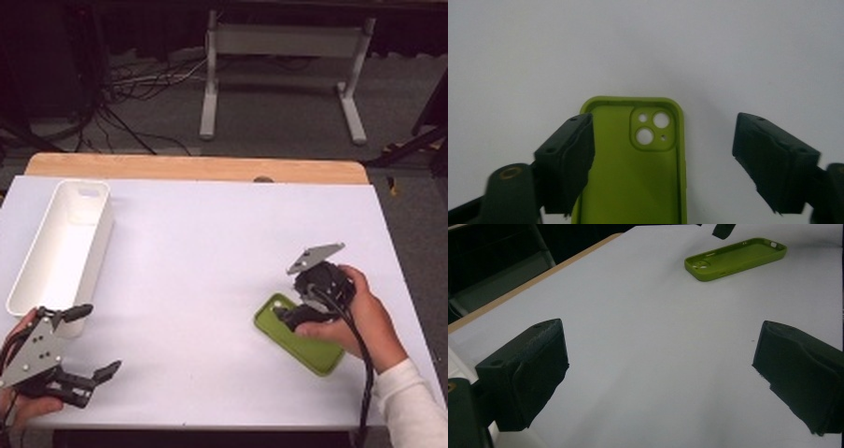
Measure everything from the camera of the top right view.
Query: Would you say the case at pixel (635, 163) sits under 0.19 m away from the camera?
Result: Yes.
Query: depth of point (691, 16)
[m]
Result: 0.191 m.
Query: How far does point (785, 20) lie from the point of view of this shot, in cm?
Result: 19.7 cm.
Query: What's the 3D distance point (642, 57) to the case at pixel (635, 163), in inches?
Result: 3.5 in.
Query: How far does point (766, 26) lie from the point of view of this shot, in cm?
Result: 19.4 cm.
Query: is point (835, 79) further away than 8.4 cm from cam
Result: Yes.
